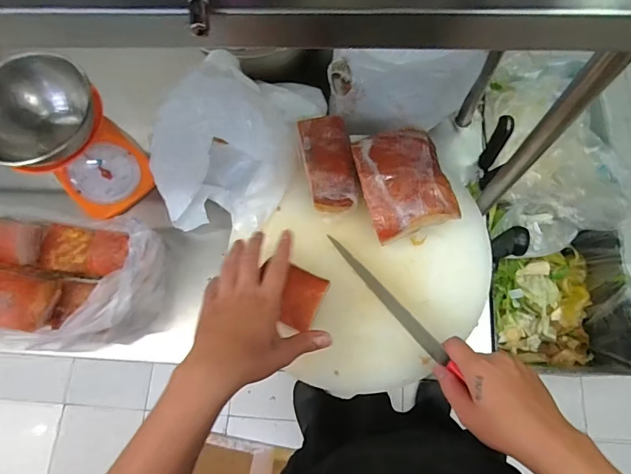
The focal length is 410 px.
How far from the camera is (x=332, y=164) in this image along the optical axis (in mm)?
530

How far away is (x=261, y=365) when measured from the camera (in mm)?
412

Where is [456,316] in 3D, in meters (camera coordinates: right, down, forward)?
(0.189, 0.106, 0.534)

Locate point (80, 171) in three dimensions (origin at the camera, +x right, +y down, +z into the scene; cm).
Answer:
(-38.7, -10.8, 68.8)

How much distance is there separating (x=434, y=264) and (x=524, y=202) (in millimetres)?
398

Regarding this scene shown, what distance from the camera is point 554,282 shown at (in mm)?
913

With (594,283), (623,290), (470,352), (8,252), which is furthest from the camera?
(594,283)

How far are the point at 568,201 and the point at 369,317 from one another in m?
0.577

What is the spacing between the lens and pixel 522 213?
0.843 meters

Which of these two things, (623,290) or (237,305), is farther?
(623,290)

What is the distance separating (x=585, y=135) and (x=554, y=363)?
1.724 ft

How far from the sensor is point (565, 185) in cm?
82.9

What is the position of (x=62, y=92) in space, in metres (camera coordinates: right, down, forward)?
(-0.359, -0.206, 0.594)

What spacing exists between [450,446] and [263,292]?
0.243 meters

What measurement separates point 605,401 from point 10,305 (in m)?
1.699

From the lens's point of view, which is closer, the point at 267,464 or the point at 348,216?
the point at 348,216

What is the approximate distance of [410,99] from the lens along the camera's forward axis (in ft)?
1.897

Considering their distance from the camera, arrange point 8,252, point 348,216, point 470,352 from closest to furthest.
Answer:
point 470,352, point 348,216, point 8,252

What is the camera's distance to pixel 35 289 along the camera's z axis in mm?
611

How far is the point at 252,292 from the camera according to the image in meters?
0.448

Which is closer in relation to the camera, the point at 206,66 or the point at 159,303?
the point at 206,66

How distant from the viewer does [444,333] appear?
534 millimetres

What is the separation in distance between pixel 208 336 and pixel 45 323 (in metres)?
0.359
